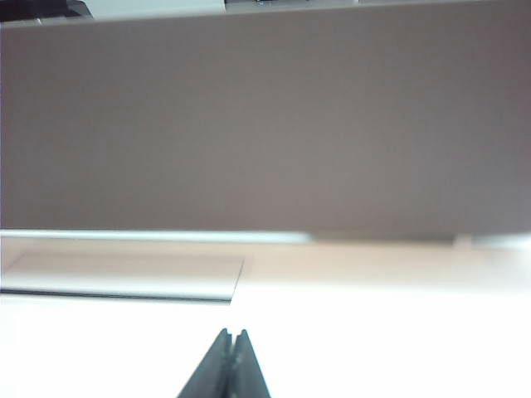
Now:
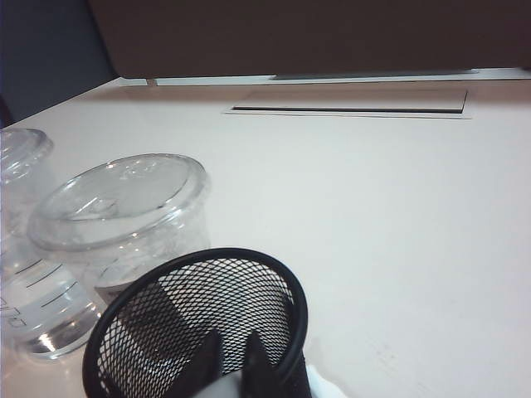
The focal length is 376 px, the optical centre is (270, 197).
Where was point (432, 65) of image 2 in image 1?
[215, 230]
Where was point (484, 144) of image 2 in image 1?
hidden
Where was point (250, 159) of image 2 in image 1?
out of view
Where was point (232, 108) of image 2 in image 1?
out of view
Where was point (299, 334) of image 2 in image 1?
out of view
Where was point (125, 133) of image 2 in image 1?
out of view
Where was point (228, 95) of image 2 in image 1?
out of view
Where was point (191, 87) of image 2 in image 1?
out of view
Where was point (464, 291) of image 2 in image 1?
out of view
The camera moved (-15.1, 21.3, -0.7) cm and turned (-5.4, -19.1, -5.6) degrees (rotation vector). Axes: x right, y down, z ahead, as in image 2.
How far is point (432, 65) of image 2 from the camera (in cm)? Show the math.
Match in image 1: (215, 230)
Lens distortion: small
Corrected for the turn = (215, 230) rotated by (5.4, 19.1, 5.6) degrees = (340, 195)
Shift in y = 195 - 65 = 130 px
Pixels from centre = 195 - 197 = -2 px
Depth = (focal length × move down - pixels from centre × move ahead) / shift = (376 × 21.3 - (-2) × (-0.7)) / 130 = (8008.8 - 1.4) / 130 = 8007.4 / 130 = 61.6 cm
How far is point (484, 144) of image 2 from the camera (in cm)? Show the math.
Match in image 1: hidden, so can't triangulate
Depth by eye ≈ 42.9 cm
